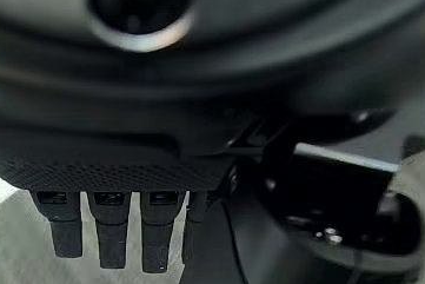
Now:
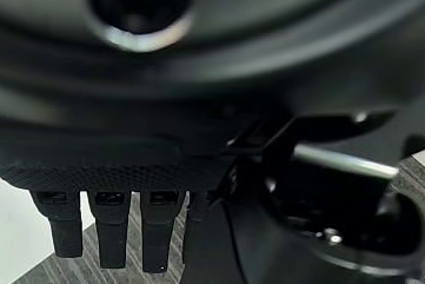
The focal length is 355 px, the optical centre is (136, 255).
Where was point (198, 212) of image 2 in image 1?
on the gripper
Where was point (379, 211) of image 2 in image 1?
on the gripper
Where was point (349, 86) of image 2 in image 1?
on the gripper
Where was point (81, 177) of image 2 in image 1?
on the gripper
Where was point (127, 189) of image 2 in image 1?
on the gripper
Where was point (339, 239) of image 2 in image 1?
on the gripper
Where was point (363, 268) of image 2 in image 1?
on the gripper
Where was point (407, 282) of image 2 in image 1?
on the gripper
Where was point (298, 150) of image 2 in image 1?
on the gripper
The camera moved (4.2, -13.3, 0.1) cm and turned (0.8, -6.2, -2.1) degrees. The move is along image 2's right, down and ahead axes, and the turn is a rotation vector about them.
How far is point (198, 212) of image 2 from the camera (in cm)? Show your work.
Same point in image 1: it moves with the camera, so can't triangulate
Depth by eye ~ 13.9 cm
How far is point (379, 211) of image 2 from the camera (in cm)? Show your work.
Same point in image 1: it moves with the camera, so can't triangulate
Depth by eye ~ 5.7 cm
